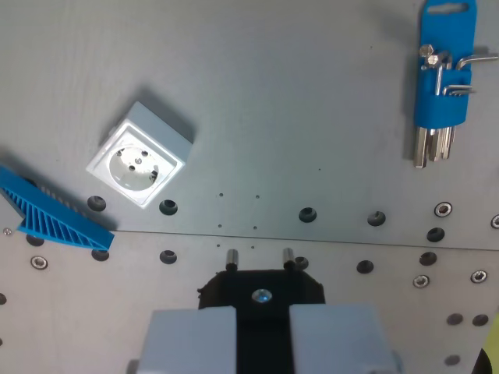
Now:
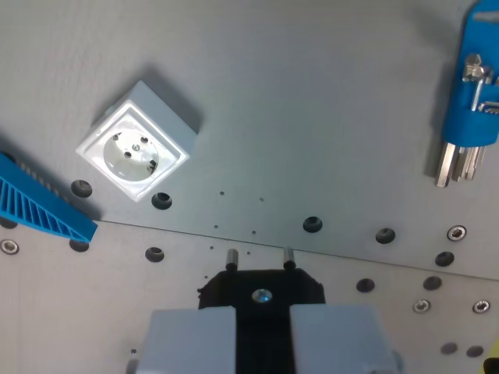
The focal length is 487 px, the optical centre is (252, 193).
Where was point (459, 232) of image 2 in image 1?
[446, 208]
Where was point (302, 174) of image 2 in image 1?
[291, 169]
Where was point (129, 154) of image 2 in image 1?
[133, 167]
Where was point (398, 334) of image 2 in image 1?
[402, 311]
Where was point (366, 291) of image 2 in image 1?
[366, 272]
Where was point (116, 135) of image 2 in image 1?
[119, 152]
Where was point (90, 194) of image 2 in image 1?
[105, 207]
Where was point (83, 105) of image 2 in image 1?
[90, 129]
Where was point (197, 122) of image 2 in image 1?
[191, 133]
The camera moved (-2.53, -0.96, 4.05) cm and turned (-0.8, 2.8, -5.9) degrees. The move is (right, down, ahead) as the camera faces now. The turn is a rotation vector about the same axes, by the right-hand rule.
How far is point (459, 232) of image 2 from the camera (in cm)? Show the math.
Match in image 1: (446, 208)
Lens distortion: small
Without the rotation = (446, 208) rotated by (0.8, -2.8, 5.9) degrees = (417, 219)
Parallax in x = 417 − 459 = -42 px
Pixels from centre = 417 − 252 = 165 px
Depth = (focal length × move right − pixels from centre × move ahead) ÷ parallax = (487 × (-2.53) − 165 × 4.05) ÷ (-42) = (-1232.11 − 668.25) ÷ (-42) = -1900.36 ÷ (-42) = 45.2 cm
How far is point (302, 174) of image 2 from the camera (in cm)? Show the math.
Match in image 1: (291, 169)
Lens distortion: small
Without the rotation = (291, 169) rotated by (0.8, -2.8, 5.9) degrees = (270, 165)
Parallax in x = 270 − 302 = -32 px
Pixels from centre = 270 − 252 = 18 px
Depth = (focal length × move right − pixels from centre × move ahead) ÷ parallax = (487 × (-2.53) − 18 × 4.05) ÷ (-32) = (-1232.11 − 72.9) ÷ (-32) = -1305.01 ÷ (-32) = 40.8 cm
